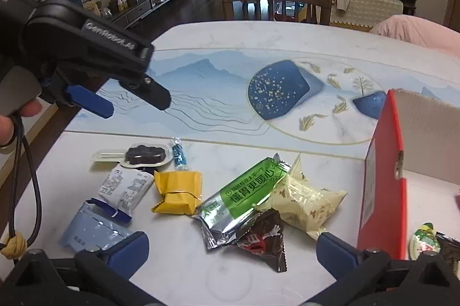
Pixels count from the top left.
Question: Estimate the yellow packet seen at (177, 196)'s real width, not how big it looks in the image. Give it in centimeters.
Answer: Approx. 4.9 centimeters.

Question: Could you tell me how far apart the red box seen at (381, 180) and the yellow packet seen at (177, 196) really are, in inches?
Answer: Approx. 8.0 inches.

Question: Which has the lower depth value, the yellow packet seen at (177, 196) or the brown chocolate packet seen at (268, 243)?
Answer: The brown chocolate packet.

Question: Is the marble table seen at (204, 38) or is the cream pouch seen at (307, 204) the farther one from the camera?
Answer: The marble table.

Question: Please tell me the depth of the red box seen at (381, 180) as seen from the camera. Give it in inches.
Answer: Approx. 8.3 inches.

